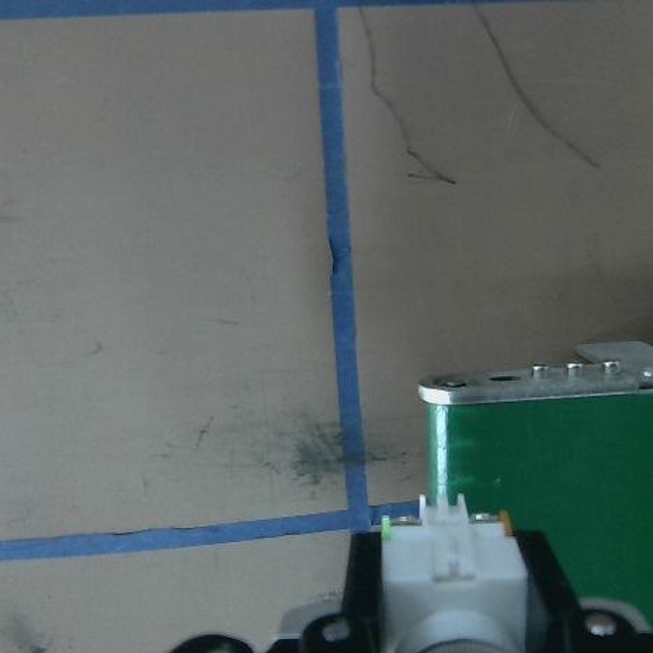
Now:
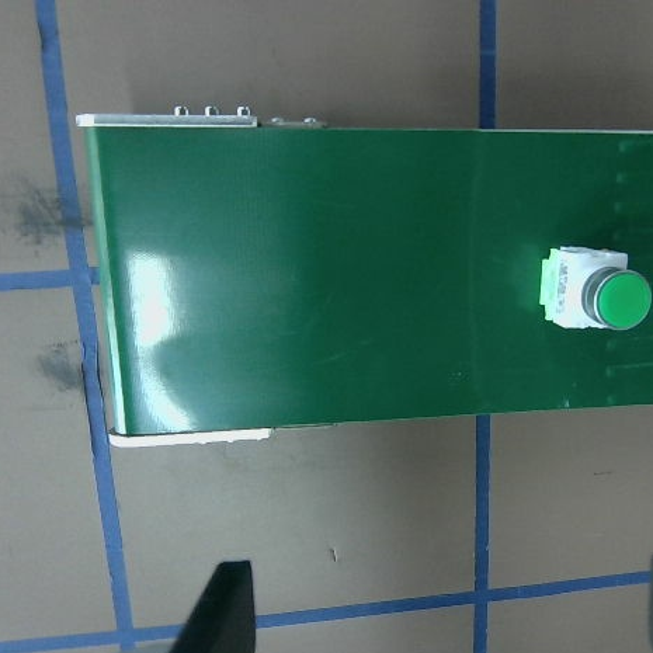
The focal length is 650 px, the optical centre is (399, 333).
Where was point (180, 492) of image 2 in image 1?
out of view
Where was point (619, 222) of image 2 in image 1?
out of view
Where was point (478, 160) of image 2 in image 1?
out of view
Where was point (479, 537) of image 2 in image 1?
out of view
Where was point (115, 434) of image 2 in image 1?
out of view
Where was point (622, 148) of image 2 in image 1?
out of view
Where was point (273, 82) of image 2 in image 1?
[587, 290]
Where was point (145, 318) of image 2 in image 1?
hidden
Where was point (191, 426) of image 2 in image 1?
out of view
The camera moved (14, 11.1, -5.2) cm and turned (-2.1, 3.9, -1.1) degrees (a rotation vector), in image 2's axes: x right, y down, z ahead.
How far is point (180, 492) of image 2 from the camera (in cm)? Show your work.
In image 1: out of view, so can't triangulate
Depth by eye: about 40.9 cm
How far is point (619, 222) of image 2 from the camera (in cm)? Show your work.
In image 1: out of view, so can't triangulate
Depth by eye: about 34.4 cm
